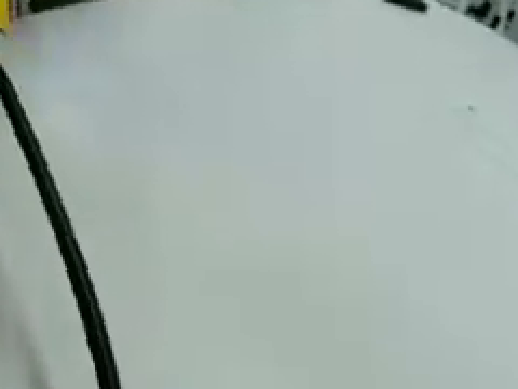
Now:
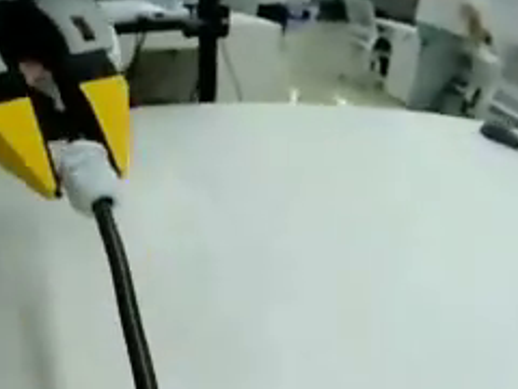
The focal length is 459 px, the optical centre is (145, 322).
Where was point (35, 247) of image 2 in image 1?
out of view
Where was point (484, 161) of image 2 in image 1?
[390, 23]
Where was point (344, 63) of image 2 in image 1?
out of view
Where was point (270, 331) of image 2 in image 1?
[165, 149]
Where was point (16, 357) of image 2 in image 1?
out of view
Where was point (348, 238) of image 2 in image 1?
[239, 79]
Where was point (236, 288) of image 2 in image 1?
[132, 124]
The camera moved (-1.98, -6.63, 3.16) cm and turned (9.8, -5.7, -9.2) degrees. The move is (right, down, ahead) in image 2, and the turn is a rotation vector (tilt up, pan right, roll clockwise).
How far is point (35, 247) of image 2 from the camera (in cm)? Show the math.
In image 1: out of view, so can't triangulate
Depth by eye ≈ 36.1 cm
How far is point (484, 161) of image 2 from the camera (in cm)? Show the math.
In image 1: (390, 23)
Lens distortion: too large to triangulate
Depth by eye ≈ 52.8 cm
